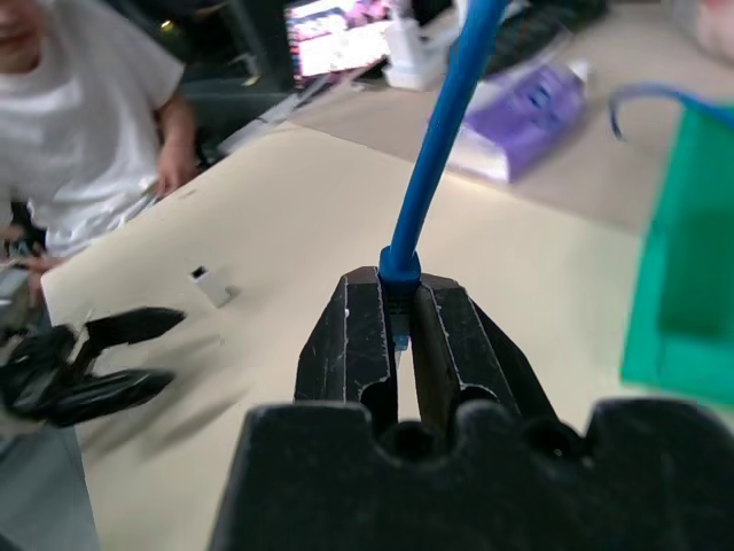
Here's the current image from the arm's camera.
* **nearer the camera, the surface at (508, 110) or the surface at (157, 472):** the surface at (157, 472)
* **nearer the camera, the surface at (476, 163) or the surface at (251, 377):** the surface at (251, 377)
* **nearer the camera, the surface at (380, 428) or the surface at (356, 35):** the surface at (380, 428)
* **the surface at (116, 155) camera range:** 92.8 cm
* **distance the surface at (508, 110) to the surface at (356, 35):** 65.2 cm
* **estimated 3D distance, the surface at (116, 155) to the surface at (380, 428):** 103.3 cm
